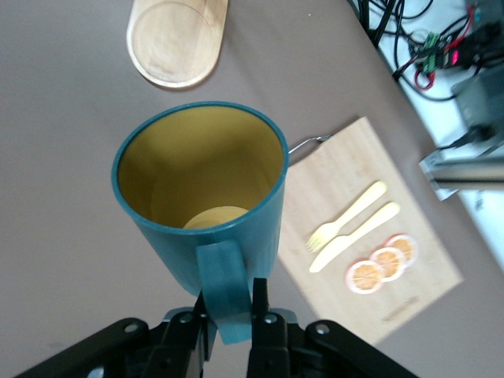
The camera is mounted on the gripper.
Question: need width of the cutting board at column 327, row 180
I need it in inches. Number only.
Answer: 9.5

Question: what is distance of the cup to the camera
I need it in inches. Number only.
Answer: 7.5

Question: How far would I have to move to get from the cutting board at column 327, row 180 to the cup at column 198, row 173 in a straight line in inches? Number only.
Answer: 13.1

